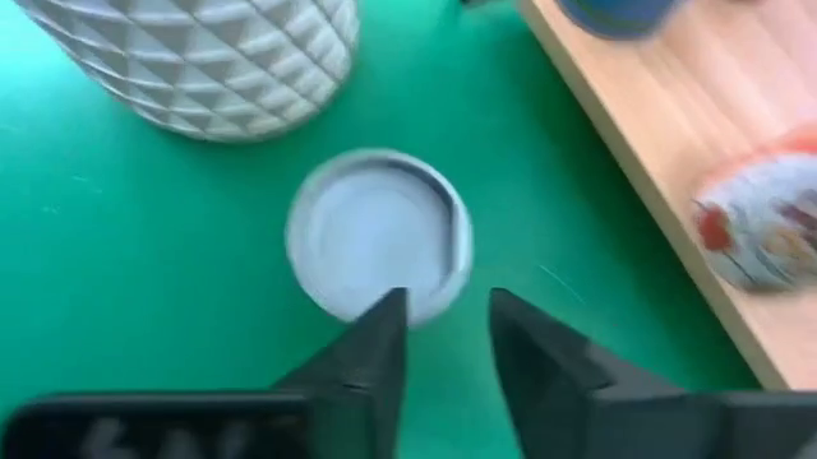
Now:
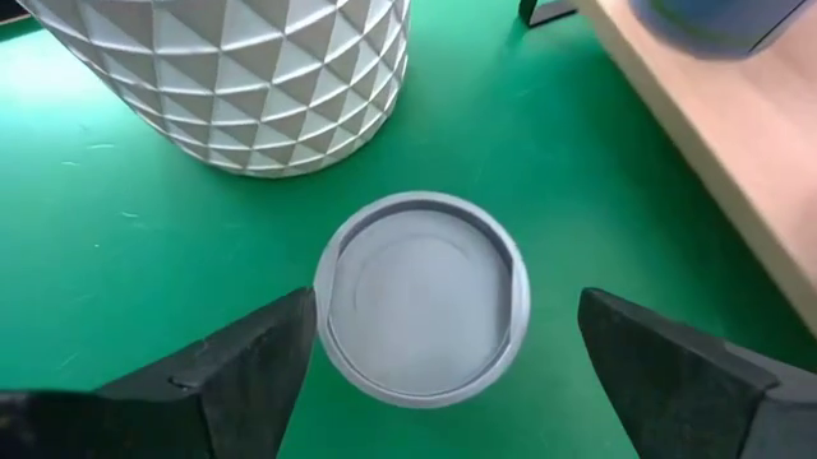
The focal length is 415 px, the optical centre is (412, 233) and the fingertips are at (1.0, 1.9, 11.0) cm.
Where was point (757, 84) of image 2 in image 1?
[645, 62]
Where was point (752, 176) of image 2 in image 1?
[642, 139]
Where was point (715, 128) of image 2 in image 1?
[615, 98]
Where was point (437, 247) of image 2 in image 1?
[391, 199]
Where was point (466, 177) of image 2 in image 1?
[413, 137]
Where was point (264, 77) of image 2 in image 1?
[230, 42]
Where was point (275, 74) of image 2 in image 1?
[240, 40]
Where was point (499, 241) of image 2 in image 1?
[443, 190]
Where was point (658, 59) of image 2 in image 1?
[571, 39]
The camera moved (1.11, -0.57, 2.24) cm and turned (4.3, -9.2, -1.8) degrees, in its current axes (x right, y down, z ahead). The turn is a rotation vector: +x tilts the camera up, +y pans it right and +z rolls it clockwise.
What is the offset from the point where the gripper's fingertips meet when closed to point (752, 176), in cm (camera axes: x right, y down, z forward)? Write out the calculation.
In image 1: (642, 139)
Lens distortion: small, but the parallax is too slight for a reliable depth
Estimated depth ≈ 14.9 cm
Right of the camera ≈ 12.4 cm
Down from the camera ≈ -2.1 cm
Offset = (right, down, depth) - fingertips = (12.4, -2.1, 14.9) - (1.0, 1.9, 11.0) = (11.4, -4.0, 3.9) cm
Between the fingers? no
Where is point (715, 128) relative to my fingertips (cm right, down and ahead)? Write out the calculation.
In image 1: (615, 98)
Lens distortion: small, but the parallax is too slight for a reliable depth
Estimated depth ≈ 15.5 cm
Right of the camera ≈ 11.5 cm
Down from the camera ≈ -4.0 cm
Offset = (right, down, depth) - fingertips = (11.5, -4.0, 15.5) - (1.0, 1.9, 11.0) = (10.5, -5.9, 4.5) cm
Between the fingers? no
